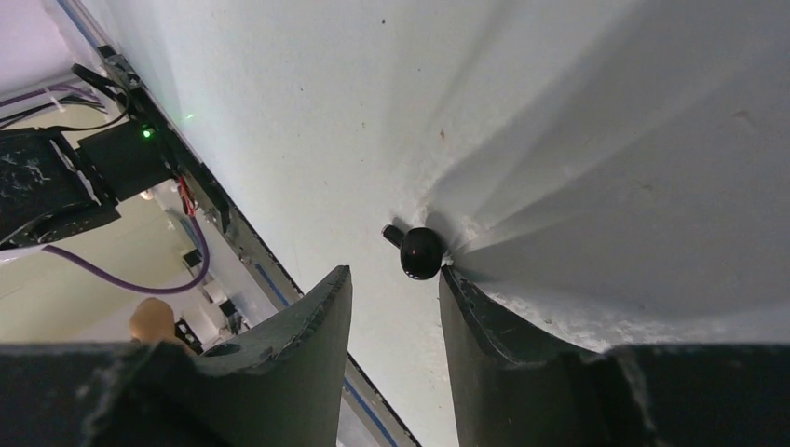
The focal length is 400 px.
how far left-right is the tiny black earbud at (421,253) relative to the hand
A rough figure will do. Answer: right 9 mm
